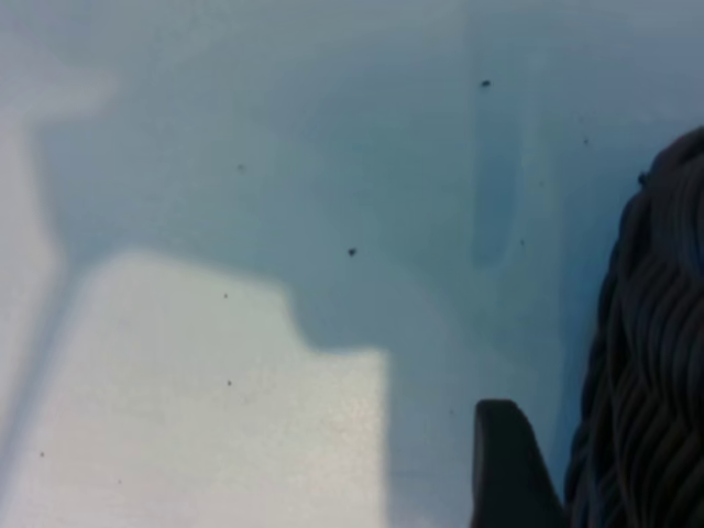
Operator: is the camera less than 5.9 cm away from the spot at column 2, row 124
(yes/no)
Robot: no
